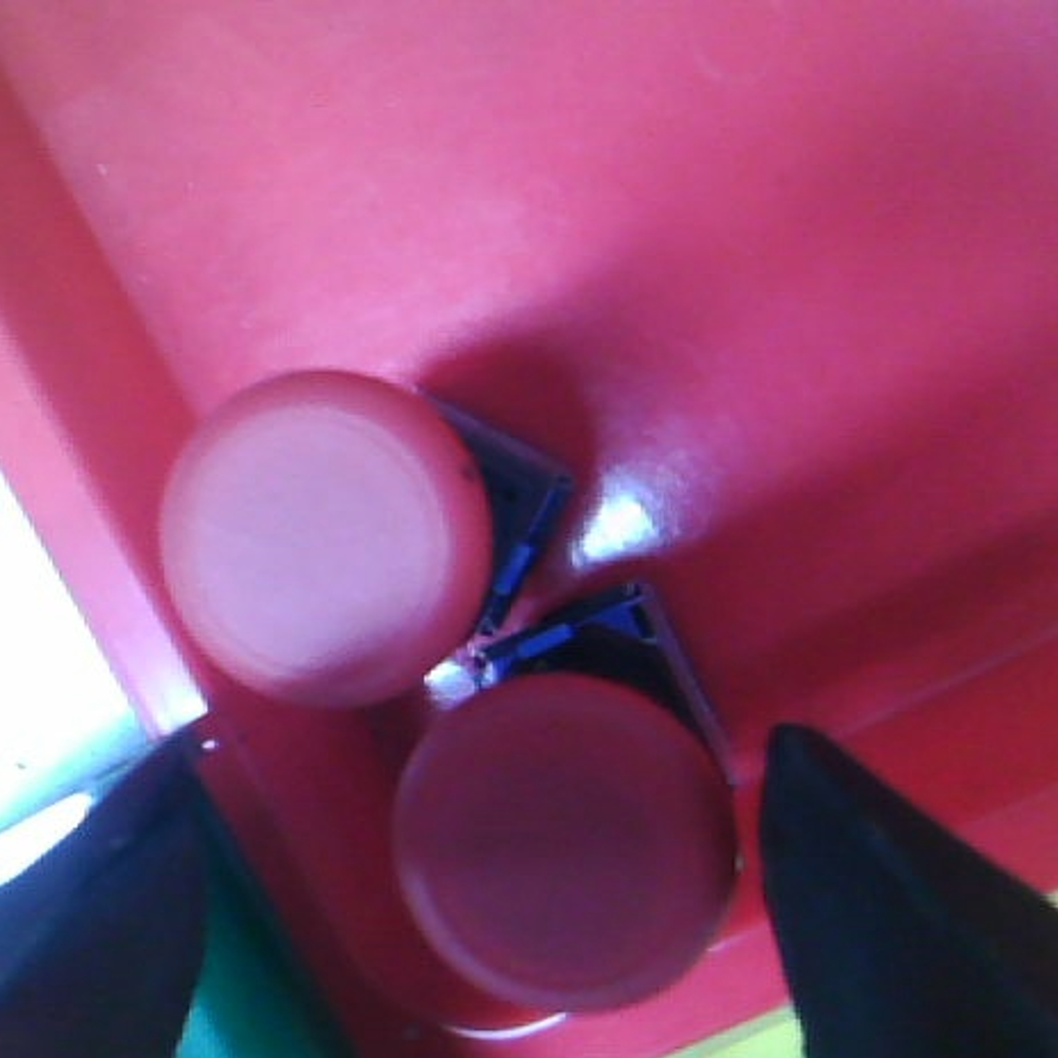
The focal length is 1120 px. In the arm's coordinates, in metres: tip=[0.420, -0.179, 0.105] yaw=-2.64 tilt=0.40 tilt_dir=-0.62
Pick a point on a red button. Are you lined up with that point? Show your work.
Red button: at (562, 819)
Going straight down, the gripper lands at: (506, 813)
Error right in the image ≈ 0.007 m
Error up in the image ≈ 0.000 m
Image right, in the arm's axes = (cos(yaw), sin(yaw)) = (cos(-2.64), sin(-2.64)) = (-0.877, -0.481)
Image up, in the arm's axes = (-sin(yaw), cos(yaw)) = (0.481, -0.877)
Move = error right × image right + error up × image up = 0.007 × (-0.877, -0.481) + 0.000 × (0.481, -0.877) = (-0.006, -0.003) m
Target = tip + move = (0.420, -0.179) + (-0.006, -0.003) = (0.414, -0.182) m
Length of the move = √((-0.006)² + (-0.003)²) = 0.007 m
Lined up (within 0.02 m)? 0.007 < 0.02, so yes
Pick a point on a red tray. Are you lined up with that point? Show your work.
Red tray: at (835, 279)
Going straight down, the gripper lands at: (506, 813)
Error right in the image ≈ 0.044 m
Error up in the image ≈ 0.069 m
Image right, in the arm's axes = (cos(yaw), sin(yaw)) = (cos(-2.64), sin(-2.64)) = (-0.877, -0.481)
Image up, in the arm's axes = (-sin(yaw), cos(yaw)) = (0.481, -0.877)
Move = error right × image right + error up × image up = 0.044 × (-0.877, -0.481) + 0.069 × (0.481, -0.877) = (-0.005, -0.082) m
Target = tip + move = (0.420, -0.179) + (-0.005, -0.082) = (0.415, -0.261) m
Length of the move = √((-0.005)² + (-0.082)²) = 0.082 m
Lined up (within 0.02 m)? 0.082 ≥ 0.02, so no
